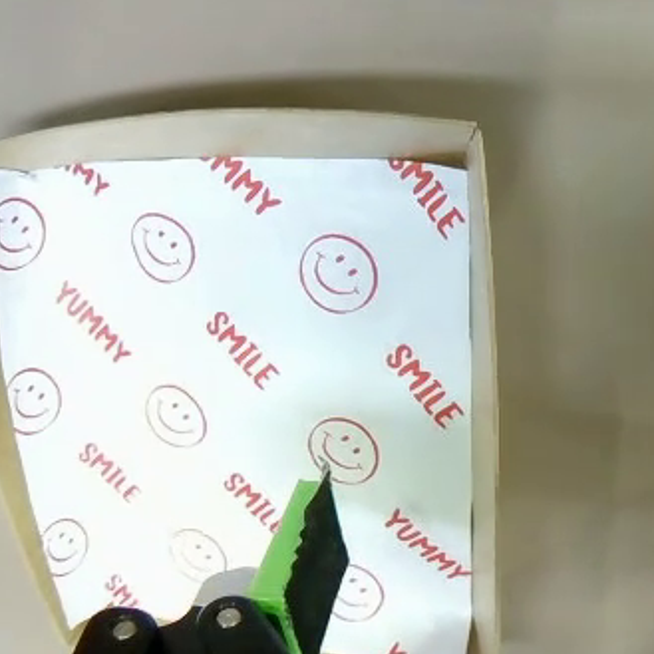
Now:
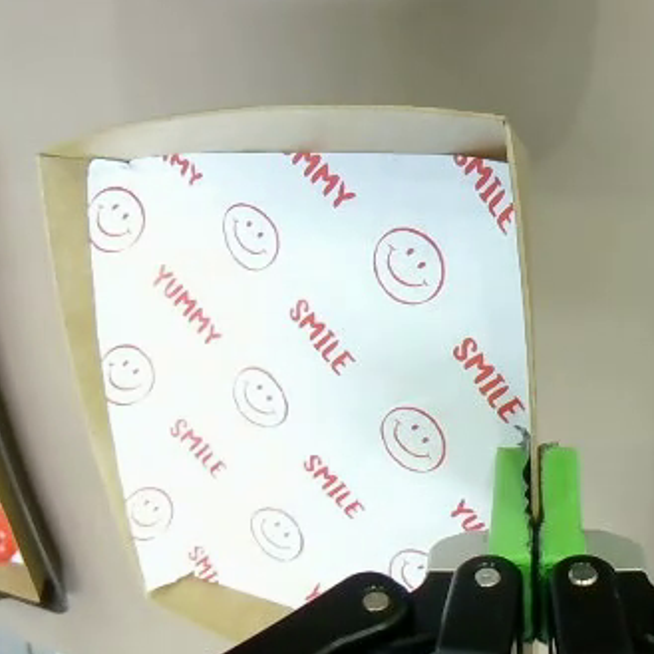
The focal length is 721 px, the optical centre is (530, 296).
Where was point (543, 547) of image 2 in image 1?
on the gripper
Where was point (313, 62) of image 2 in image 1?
out of view
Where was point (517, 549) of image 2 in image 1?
on the gripper
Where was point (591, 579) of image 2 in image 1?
on the gripper
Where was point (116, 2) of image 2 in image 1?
out of view
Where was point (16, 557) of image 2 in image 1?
out of view
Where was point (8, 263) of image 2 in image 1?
out of view
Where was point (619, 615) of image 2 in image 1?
on the gripper
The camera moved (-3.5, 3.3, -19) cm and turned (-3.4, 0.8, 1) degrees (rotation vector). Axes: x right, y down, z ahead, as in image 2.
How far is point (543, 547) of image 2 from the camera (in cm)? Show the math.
Match in image 1: it moves with the camera, so can't triangulate
Depth ≈ 11.1 cm
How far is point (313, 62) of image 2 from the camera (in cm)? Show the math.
Match in image 1: out of view, so can't triangulate
Depth ≈ 31.6 cm
